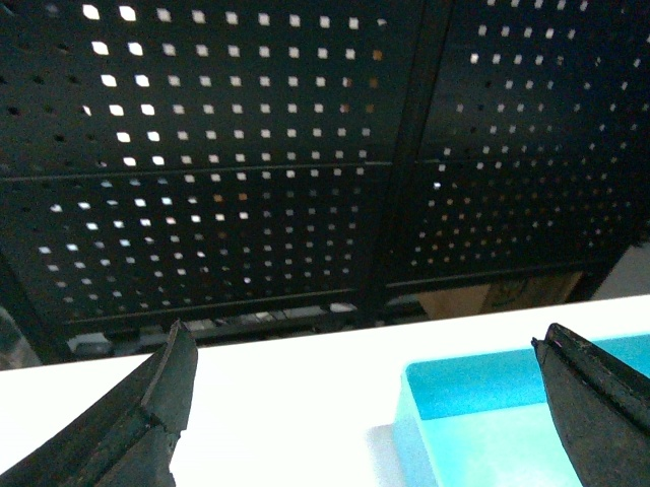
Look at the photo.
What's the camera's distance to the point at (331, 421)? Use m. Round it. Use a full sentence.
The point at (331, 421) lies at roughly 0.40 m from the camera.
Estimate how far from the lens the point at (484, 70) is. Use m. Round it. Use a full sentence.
The point at (484, 70) lies at roughly 0.60 m from the camera.
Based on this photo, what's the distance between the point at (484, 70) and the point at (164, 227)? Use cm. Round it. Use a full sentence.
The Euclidean distance from the point at (484, 70) to the point at (164, 227) measures 54 cm.
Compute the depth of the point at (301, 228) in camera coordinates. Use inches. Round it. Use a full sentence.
The range from the camera to the point at (301, 228) is 28 in.
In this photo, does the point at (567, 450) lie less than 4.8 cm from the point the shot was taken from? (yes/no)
no
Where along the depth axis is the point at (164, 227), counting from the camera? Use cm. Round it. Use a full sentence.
Measured from the camera, the point at (164, 227) is 63 cm away.
